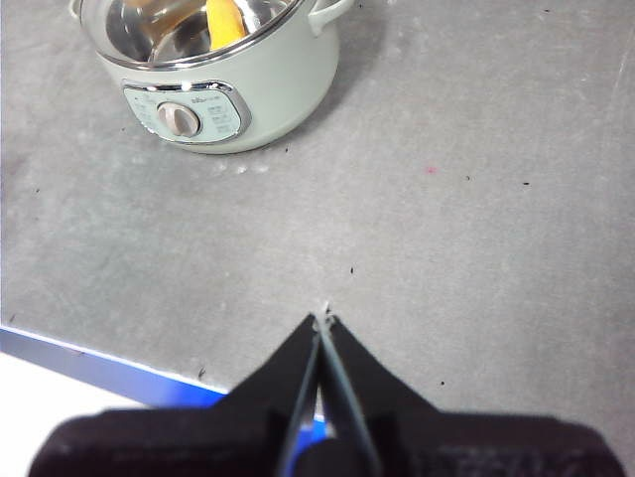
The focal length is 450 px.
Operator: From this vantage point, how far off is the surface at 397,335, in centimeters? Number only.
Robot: 37.9
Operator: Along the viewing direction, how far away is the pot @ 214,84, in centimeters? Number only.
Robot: 39.1
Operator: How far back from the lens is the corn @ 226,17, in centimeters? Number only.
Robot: 48.8
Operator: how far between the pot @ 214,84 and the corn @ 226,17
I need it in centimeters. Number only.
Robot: 14.4
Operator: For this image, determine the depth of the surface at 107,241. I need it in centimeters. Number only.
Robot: 47.4
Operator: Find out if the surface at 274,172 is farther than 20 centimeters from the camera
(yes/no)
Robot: Yes.
